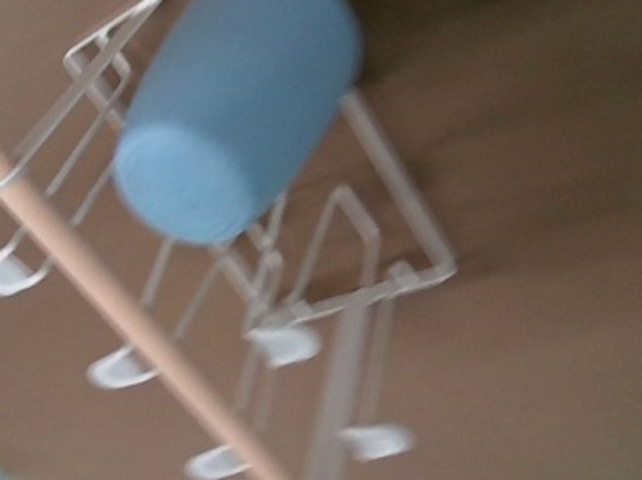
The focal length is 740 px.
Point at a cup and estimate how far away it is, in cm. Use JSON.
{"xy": [235, 103], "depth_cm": 26.4}
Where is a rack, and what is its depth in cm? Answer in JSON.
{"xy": [353, 309], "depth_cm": 47.2}
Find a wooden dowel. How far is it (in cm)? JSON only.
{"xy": [153, 347], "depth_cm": 29.5}
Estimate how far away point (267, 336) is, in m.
0.293
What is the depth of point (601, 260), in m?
0.417
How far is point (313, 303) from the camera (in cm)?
49.3
